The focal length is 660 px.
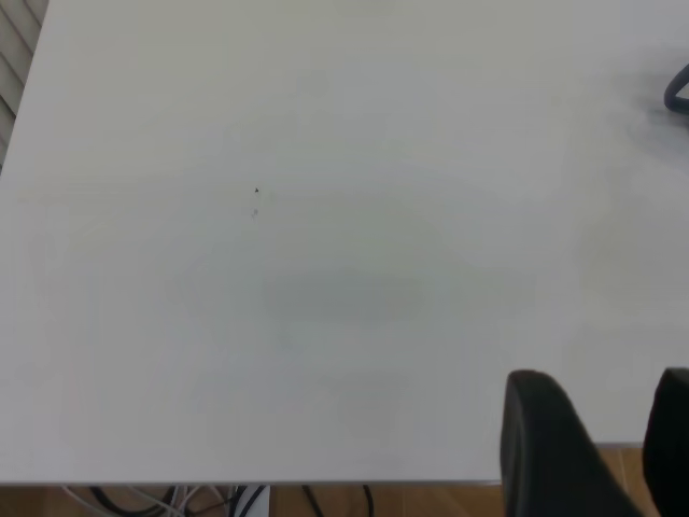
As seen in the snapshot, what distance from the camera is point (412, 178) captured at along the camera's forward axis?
0.55 metres

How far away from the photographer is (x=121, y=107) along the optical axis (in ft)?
1.92

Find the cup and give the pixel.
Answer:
(676, 88)

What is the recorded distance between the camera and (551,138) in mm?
569

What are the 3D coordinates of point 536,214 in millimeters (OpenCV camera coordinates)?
(149, -42, 534)

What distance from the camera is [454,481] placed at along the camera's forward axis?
443 mm

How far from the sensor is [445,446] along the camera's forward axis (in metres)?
0.45

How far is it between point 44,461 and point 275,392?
0.523 ft

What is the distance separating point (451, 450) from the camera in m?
0.45

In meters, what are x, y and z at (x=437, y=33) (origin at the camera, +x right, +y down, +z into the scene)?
(0.081, -0.219, 0.624)

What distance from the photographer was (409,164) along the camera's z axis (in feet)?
1.83

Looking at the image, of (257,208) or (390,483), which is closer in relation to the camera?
(390,483)

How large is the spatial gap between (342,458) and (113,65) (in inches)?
16.19

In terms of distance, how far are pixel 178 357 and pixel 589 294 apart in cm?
31.0

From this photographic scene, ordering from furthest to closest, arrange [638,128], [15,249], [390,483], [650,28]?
[650,28] > [638,128] > [15,249] > [390,483]

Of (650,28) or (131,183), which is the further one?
(650,28)

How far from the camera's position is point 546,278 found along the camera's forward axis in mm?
508

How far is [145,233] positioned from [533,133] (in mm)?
336
